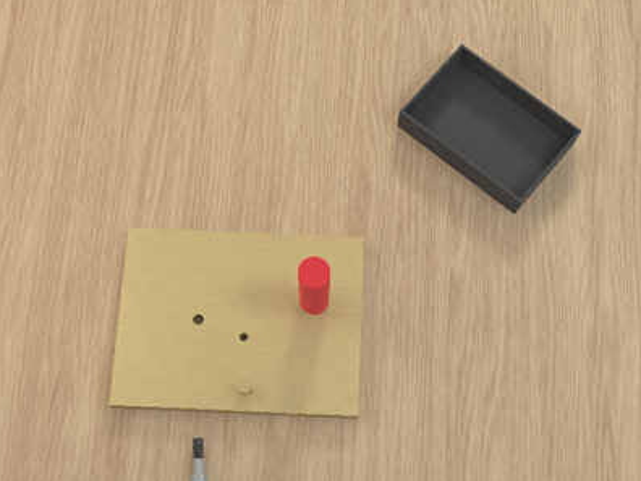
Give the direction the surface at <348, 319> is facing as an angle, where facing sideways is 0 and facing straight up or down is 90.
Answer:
About 90°
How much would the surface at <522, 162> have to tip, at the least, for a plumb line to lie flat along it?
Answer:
About 90°
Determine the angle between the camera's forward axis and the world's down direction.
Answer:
About 20°
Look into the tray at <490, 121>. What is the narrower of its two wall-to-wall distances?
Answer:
About 71 millimetres
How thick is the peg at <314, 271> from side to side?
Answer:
About 21 millimetres
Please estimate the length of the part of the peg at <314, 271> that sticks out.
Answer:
About 65 millimetres
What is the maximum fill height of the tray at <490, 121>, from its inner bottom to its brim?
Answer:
About 20 millimetres
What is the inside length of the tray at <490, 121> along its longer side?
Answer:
About 108 millimetres
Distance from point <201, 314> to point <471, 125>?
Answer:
About 251 millimetres
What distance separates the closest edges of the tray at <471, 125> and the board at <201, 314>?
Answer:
About 90 millimetres
